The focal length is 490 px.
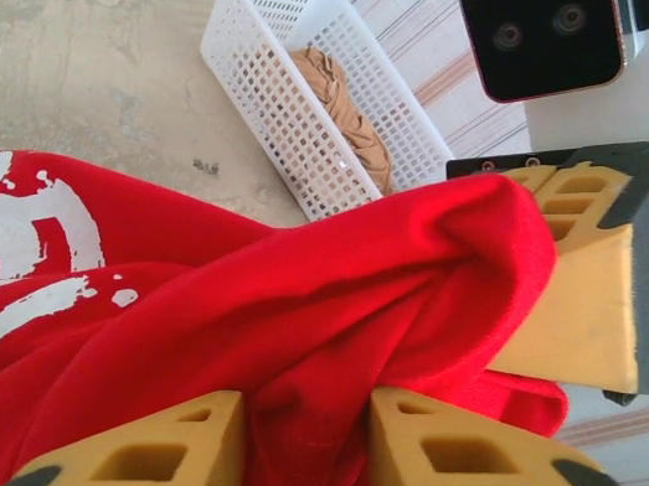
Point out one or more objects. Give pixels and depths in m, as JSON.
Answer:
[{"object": "shirt", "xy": [308, 434], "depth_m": 0.085}]

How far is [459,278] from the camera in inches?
3.59

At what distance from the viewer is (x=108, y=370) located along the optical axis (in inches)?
3.60

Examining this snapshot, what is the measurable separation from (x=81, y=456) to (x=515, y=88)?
0.155 m

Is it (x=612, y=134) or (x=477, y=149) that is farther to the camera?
(x=477, y=149)

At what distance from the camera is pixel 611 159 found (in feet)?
0.439

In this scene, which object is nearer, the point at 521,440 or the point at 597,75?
the point at 521,440

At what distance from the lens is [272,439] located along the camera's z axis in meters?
0.088

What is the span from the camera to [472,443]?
73mm

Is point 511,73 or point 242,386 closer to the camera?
point 242,386

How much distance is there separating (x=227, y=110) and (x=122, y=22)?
0.133 metres

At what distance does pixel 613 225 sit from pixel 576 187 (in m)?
0.029

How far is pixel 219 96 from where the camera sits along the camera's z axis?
51.7 cm

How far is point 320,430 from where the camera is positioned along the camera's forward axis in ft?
0.276

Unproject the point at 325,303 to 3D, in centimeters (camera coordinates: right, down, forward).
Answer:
(0.0, 1.1, 8.9)

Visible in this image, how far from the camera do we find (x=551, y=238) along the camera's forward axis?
9.4cm

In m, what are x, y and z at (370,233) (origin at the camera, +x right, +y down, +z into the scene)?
(0.008, -0.002, 0.088)

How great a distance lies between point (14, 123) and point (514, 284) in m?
0.358
